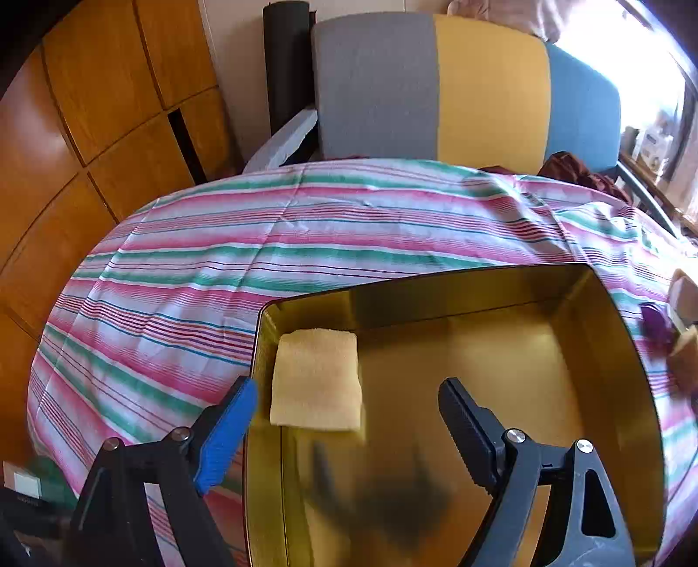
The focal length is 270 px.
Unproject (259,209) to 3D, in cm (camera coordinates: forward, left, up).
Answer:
(33.0, 11.7, 12.9)

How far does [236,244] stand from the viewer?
29.3cm

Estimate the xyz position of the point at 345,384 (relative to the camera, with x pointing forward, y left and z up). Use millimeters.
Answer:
(152, 1, -46)

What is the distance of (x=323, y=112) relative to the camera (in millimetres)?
680

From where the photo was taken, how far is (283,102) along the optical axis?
0.708m

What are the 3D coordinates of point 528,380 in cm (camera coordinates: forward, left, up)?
(16.7, -14.1, -5.8)

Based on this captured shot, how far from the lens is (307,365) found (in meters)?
0.162

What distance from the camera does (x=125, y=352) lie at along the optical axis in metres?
0.221

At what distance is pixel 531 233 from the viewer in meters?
0.244

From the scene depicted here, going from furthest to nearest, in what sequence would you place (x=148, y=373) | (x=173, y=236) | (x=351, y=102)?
(x=351, y=102) > (x=173, y=236) > (x=148, y=373)

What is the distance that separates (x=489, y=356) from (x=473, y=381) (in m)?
0.026

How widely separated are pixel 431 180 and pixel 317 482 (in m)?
0.357

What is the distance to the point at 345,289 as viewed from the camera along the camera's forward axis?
17.4cm

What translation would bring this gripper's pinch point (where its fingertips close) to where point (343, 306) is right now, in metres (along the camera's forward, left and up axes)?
(0.054, 0.002, 0.034)

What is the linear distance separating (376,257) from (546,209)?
0.240m

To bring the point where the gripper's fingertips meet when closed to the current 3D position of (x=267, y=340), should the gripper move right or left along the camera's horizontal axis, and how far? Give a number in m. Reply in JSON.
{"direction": "left", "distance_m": 0.052}

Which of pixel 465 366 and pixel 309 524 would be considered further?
pixel 465 366

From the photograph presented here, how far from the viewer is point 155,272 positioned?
0.291 meters

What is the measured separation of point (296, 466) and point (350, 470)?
0.117ft

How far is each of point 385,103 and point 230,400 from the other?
84.8 centimetres

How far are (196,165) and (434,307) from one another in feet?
3.285

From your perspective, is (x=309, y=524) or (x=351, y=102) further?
(x=351, y=102)

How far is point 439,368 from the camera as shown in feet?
0.606

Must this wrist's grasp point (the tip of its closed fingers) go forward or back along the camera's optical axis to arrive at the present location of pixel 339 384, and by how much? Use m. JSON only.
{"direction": "forward", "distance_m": 0.022}

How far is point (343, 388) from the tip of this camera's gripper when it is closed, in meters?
0.025

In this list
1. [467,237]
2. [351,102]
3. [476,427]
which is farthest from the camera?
[351,102]
